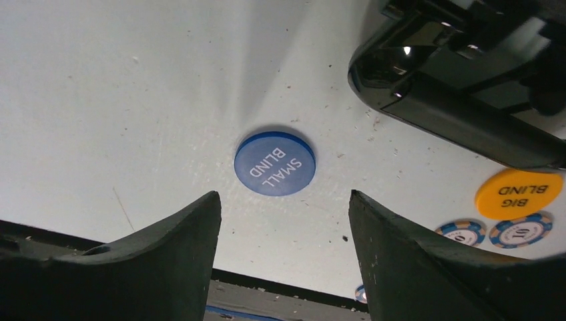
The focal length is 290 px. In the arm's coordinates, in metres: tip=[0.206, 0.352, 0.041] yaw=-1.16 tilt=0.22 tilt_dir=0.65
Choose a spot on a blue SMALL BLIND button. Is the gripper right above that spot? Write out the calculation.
Blue SMALL BLIND button: at (273, 160)
Spot straight below the gripper: (286, 162)
Gap right in the image ≈ -0.007 m
Gap up in the image ≈ 0.001 m
Image right, in the arm's axes = (cos(yaw), sin(yaw)) = (cos(-1.16), sin(-1.16)) = (0.399, -0.917)
Image up, in the arm's axes = (-sin(yaw), cos(yaw)) = (0.917, 0.399)
Move = gap right * image right + gap up * image up = -0.007 * (0.399, -0.917) + 0.001 * (0.917, 0.399) = (-0.002, 0.007) m
Target = tip + move = (0.206, 0.352) + (-0.002, 0.007) = (0.204, 0.359) m
Length of the move = sqrt((-0.002)^2 + 0.007^2) = 0.007 m
Lined up (within 0.02 m)? 0.007 < 0.02, so yes
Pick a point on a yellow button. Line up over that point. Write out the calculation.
Yellow button: at (517, 192)
Spot straight below the gripper: (286, 162)
Gap right in the image ≈ 0.148 m
Gap up in the image ≈ -0.023 m
Image right, in the arm's axes = (cos(yaw), sin(yaw)) = (cos(-1.16), sin(-1.16)) = (0.399, -0.917)
Image up, in the arm's axes = (-sin(yaw), cos(yaw)) = (0.917, 0.399)
Move = gap right * image right + gap up * image up = 0.148 * (0.399, -0.917) + (-0.023) * (0.917, 0.399) = (0.038, -0.145) m
Target = tip + move = (0.206, 0.352) + (0.038, -0.145) = (0.244, 0.207) m
Length of the move = sqrt(0.038^2 + (-0.145)^2) = 0.150 m
Lined up before moving (within 0.02 m)? 0.150 >= 0.02, so no
